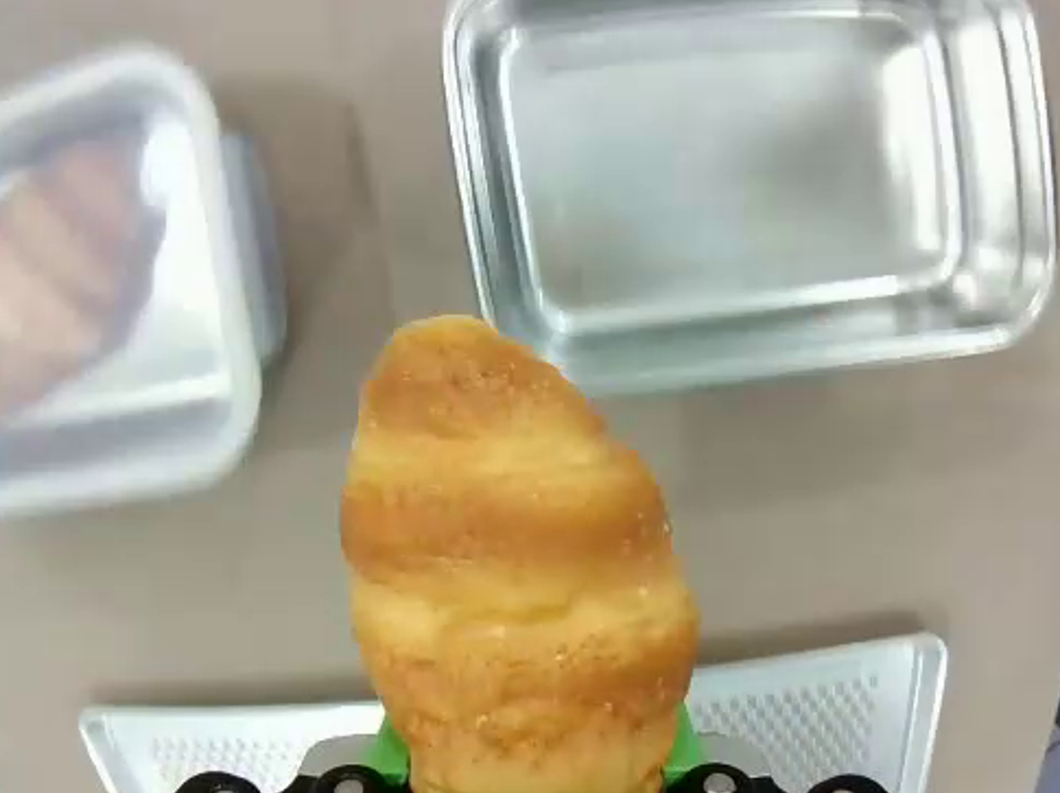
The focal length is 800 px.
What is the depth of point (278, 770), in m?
0.35
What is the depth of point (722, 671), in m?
0.32
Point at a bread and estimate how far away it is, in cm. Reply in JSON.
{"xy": [514, 671], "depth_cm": 9.7}
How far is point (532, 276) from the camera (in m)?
0.27
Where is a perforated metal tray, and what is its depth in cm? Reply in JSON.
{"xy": [818, 713], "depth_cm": 33.2}
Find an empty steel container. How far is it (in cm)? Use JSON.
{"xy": [755, 145], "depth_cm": 25.5}
